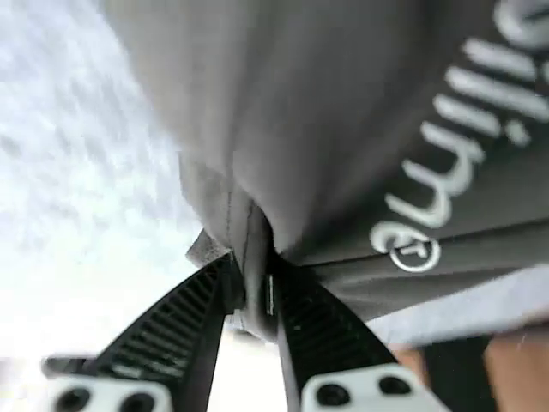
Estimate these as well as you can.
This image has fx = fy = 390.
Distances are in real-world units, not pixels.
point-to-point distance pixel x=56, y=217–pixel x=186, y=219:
0.047 meters
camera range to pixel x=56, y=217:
0.142 meters
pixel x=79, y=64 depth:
0.092 meters
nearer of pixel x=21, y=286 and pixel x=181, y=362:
Pixel x=181, y=362
